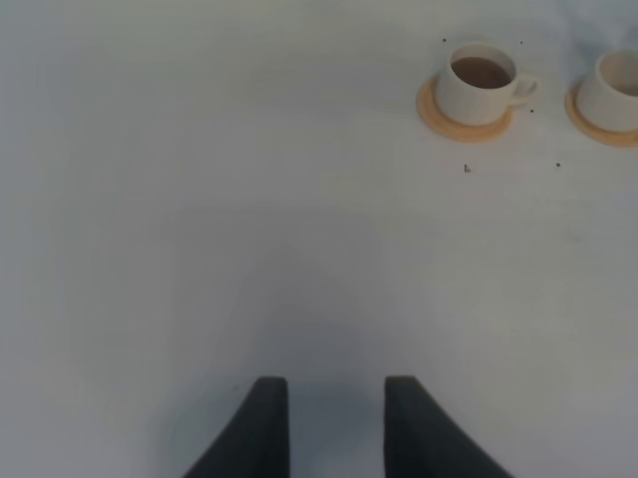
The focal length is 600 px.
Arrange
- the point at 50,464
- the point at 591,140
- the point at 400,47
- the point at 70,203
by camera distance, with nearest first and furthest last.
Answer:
the point at 50,464 → the point at 70,203 → the point at 591,140 → the point at 400,47

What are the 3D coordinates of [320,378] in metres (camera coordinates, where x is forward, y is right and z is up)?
(0.360, 0.001, -0.085)

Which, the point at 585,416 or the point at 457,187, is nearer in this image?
the point at 585,416

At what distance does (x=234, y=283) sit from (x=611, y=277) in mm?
248

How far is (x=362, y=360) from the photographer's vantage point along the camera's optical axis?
1.204 ft

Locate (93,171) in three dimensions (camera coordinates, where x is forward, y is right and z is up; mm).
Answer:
(433, -159, 45)

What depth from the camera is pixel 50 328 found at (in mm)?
371

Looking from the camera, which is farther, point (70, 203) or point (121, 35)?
point (121, 35)

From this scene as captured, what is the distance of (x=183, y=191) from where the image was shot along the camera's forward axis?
1.401 feet

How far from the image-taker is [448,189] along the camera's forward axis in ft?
1.44

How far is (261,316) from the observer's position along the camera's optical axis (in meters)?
0.38

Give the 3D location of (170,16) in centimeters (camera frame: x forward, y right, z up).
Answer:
(52.7, -12.7, 18.9)

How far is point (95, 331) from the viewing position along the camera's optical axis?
37.1 cm

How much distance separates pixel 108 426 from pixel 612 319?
31.3cm

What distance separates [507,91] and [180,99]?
0.25 meters

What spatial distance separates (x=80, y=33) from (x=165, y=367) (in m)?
0.31

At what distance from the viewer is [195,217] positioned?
1.366 ft

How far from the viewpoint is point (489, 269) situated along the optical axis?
1.326 feet

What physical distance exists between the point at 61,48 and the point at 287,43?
18.4 centimetres

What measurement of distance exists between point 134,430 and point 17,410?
0.07m

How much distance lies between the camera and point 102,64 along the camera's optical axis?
490mm

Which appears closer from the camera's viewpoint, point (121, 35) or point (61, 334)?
point (61, 334)

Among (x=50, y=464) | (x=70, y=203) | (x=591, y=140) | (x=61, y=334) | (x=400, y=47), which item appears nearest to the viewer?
(x=50, y=464)
